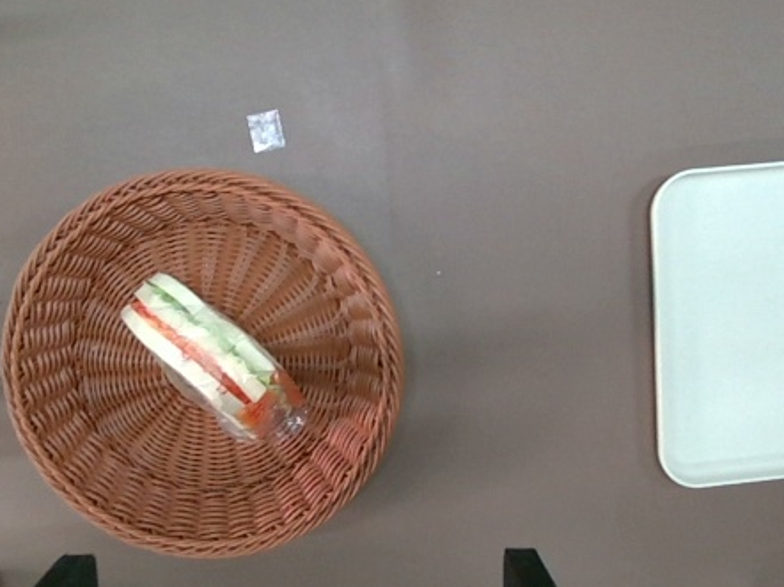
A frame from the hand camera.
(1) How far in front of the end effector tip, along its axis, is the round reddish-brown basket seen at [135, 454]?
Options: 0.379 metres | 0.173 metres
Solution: 0.379 metres
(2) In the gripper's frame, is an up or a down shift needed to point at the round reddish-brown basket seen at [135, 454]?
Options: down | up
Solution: down
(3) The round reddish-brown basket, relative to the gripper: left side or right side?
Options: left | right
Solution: left
